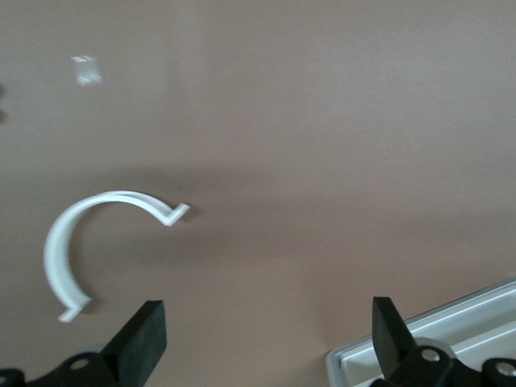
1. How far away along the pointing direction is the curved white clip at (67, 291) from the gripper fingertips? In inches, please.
9.3 inches
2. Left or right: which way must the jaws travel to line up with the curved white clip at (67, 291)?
Left
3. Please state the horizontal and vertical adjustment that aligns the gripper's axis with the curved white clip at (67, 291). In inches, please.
Left by 10.0 inches, then down by 3.8 inches
